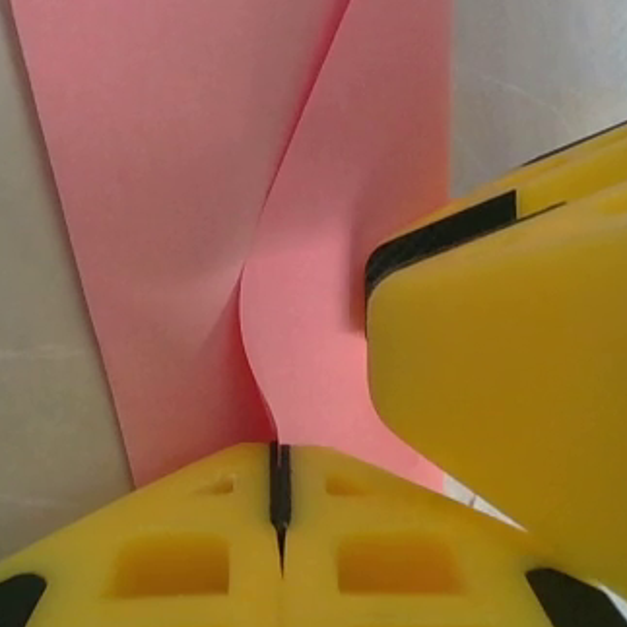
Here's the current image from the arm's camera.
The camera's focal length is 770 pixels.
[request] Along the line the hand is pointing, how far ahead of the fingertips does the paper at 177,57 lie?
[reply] 0.015 meters
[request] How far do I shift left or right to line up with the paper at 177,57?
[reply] left: 0.012 meters
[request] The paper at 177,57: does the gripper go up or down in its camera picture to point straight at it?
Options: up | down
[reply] up
